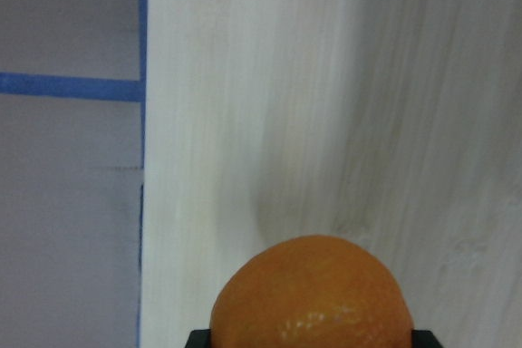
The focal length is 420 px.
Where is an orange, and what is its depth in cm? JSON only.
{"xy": [313, 323], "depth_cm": 12.9}
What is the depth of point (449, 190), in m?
0.191
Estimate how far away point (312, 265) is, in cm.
14.1
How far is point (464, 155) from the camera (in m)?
0.186
